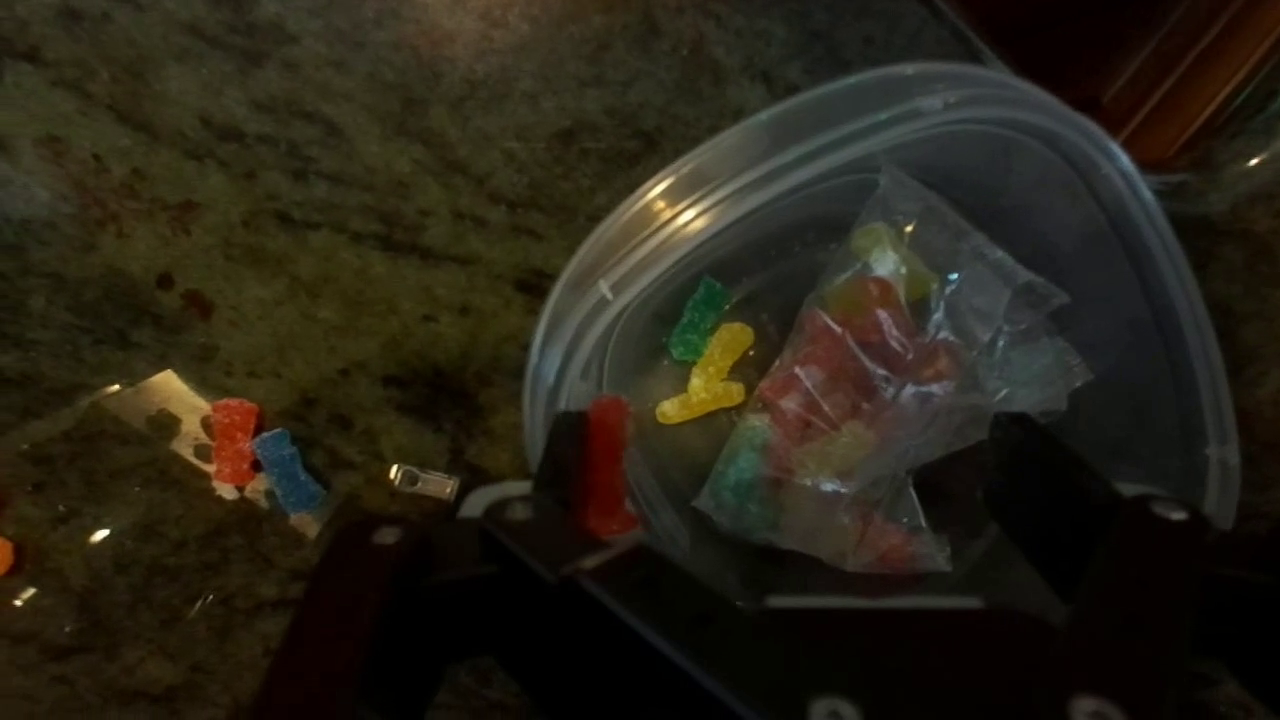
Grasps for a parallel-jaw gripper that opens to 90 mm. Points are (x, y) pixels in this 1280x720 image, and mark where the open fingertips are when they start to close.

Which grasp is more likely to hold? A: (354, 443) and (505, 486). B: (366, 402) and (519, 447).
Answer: A

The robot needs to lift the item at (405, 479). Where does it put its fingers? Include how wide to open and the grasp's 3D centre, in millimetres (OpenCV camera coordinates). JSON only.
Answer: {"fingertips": [[414, 504], [451, 426]], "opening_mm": 31, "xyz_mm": [-71, 34, 245]}

